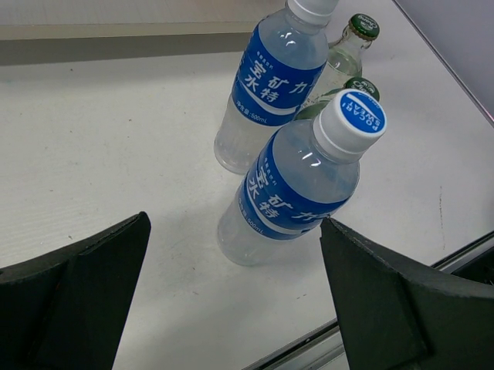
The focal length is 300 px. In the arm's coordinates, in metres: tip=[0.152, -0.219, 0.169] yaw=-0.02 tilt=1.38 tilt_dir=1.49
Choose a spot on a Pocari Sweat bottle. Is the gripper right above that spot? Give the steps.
Pocari Sweat bottle: at (302, 176)
Spot straight below the gripper: (187, 281)
Gap right in the image ≈ 0.035 m
Gap up in the image ≈ 0.029 m
Image right, in the arm's axes = (cos(yaw), sin(yaw)) = (cos(-0.02), sin(-0.02)) = (1.000, -0.020)
Image up, in the arm's axes = (-sin(yaw), cos(yaw)) = (0.020, 1.000)
Move = gap right × image right + gap up × image up = 0.035 × (1.000, -0.020) + 0.029 × (0.020, 1.000) = (0.036, 0.028) m
Goal = tip + move = (0.152, -0.219) + (0.036, 0.028) = (0.188, -0.191) m
Length of the move = √(0.036² + 0.028²) = 0.046 m
Lined up (within 0.02 m)? 0.046 ≥ 0.02, so no
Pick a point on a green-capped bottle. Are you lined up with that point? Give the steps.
Green-capped bottle: at (363, 84)
Spot straight below the gripper: (187, 281)
Gap right in the image ≈ 0.090 m
Gap up in the image ≈ 0.114 m
Image right, in the arm's axes = (cos(yaw), sin(yaw)) = (cos(-0.02), sin(-0.02)) = (1.000, -0.020)
Image up, in the arm's axes = (-sin(yaw), cos(yaw)) = (0.020, 1.000)
Move = gap right × image right + gap up × image up = 0.090 × (1.000, -0.020) + 0.114 × (0.020, 1.000) = (0.092, 0.112) m
Goal = tip + move = (0.152, -0.219) + (0.092, 0.112) = (0.244, -0.107) m
Length of the move = √(0.092² + 0.112²) = 0.145 m
Lined up (within 0.02 m)? 0.145 ≥ 0.02, so no
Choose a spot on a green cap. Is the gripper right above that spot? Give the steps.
Green cap: at (363, 25)
Spot straight below the gripper: (187, 281)
Gap right in the image ≈ 0.101 m
Gap up in the image ≈ 0.183 m
Image right, in the arm's axes = (cos(yaw), sin(yaw)) = (cos(-0.02), sin(-0.02)) = (1.000, -0.020)
Image up, in the arm's axes = (-sin(yaw), cos(yaw)) = (0.020, 1.000)
Move = gap right × image right + gap up × image up = 0.101 × (1.000, -0.020) + 0.183 × (0.020, 1.000) = (0.105, 0.181) m
Goal = tip + move = (0.152, -0.219) + (0.105, 0.181) = (0.257, -0.038) m
Length of the move = √(0.105² + 0.181²) = 0.209 m
Lined up (within 0.02 m)? 0.209 ≥ 0.02, so no
